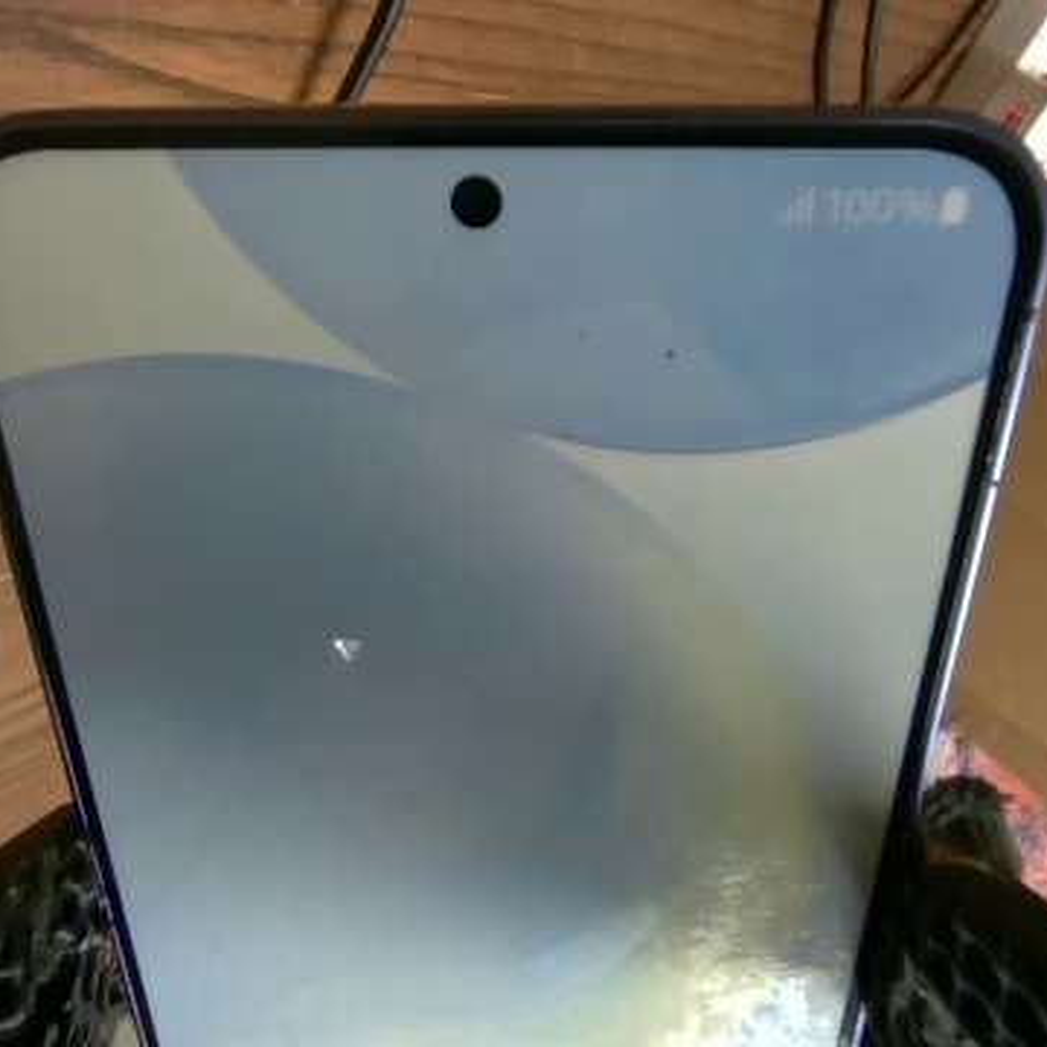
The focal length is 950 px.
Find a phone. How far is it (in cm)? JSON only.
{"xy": [492, 402], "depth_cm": 6.9}
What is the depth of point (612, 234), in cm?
6.3
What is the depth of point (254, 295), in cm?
6.6
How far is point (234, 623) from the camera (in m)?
0.078
